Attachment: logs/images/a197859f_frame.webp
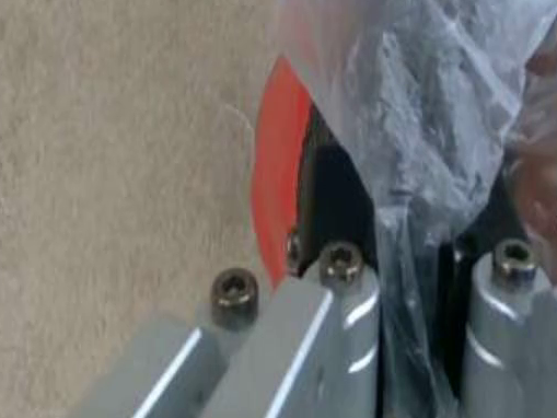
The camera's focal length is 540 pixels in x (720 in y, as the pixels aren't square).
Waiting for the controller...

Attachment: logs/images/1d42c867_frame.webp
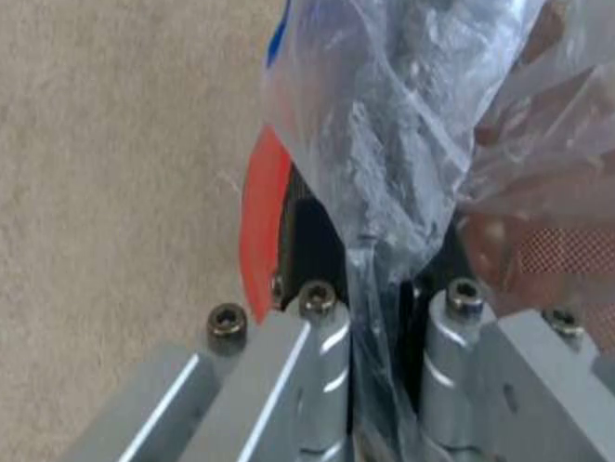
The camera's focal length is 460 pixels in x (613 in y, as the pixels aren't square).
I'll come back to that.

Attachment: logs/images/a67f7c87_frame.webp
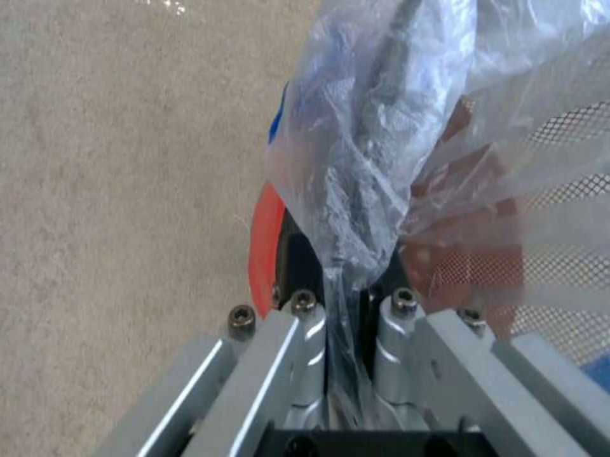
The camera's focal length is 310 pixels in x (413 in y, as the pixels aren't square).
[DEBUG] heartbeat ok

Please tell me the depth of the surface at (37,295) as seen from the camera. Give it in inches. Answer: 14.2
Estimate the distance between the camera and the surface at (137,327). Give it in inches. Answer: 15.5
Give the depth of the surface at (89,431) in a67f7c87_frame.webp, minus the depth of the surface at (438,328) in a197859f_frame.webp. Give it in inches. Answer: 10.7
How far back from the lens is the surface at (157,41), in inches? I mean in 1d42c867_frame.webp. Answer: 15.6
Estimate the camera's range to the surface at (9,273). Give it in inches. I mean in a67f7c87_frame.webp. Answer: 13.9
